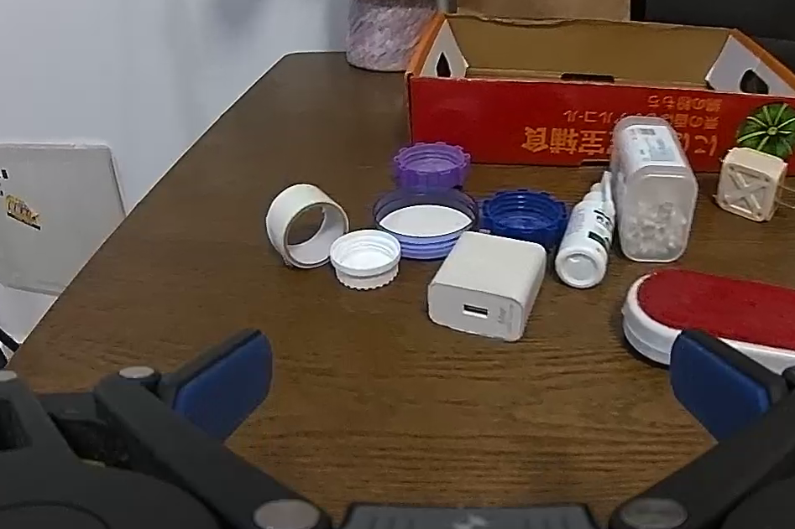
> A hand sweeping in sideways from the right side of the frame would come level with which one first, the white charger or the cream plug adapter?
The cream plug adapter
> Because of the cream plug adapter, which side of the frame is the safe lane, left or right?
Left
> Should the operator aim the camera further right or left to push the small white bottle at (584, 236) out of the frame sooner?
Left
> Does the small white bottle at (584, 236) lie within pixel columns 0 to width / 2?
No
